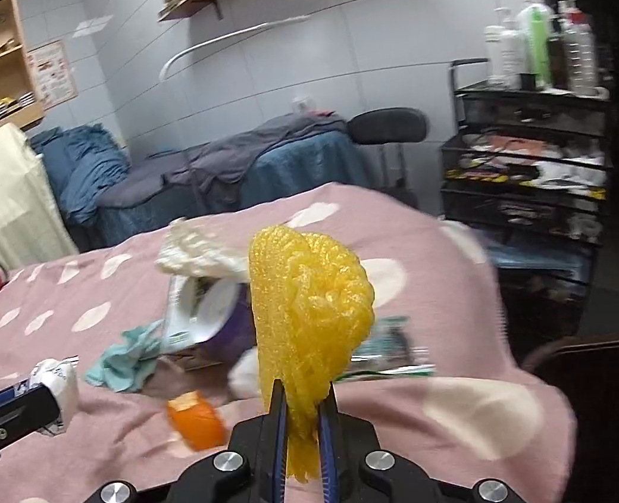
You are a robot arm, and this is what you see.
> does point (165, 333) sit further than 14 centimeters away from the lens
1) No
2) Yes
2
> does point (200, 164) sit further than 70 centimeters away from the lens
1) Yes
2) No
1
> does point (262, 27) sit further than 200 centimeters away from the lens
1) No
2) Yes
1
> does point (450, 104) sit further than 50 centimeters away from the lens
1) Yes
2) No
1
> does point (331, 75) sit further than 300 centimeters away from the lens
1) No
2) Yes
1
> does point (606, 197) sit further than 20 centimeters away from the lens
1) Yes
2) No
1
